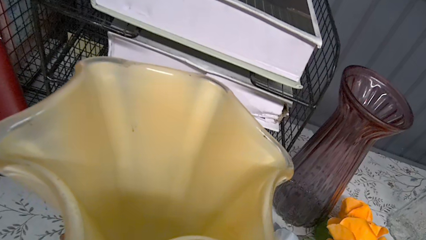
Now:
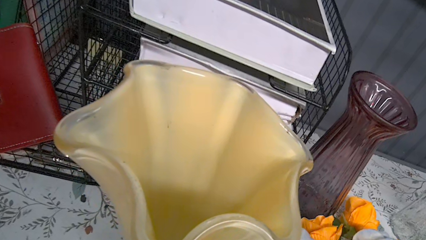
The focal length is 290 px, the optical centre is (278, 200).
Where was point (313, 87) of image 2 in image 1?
[299, 84]
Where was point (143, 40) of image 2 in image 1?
[111, 34]
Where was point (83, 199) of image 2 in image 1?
hidden
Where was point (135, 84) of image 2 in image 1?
[88, 85]
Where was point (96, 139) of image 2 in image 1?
[36, 149]
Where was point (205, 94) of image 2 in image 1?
[173, 94]
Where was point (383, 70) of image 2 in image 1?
[379, 63]
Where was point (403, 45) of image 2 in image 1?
[401, 36]
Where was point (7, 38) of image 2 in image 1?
out of view
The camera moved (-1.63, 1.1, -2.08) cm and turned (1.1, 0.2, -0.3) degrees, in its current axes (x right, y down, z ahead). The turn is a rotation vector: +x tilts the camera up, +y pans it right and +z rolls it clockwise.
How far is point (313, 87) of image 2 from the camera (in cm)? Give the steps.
Match in image 1: (299, 84)
Lens distortion: small, but non-square pixels can throw off triangulation
Depth ~ 29.3 cm
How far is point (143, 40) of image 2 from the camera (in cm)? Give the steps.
Match in image 1: (111, 34)
Lens distortion: small, but non-square pixels can throw off triangulation
Depth ~ 25.8 cm
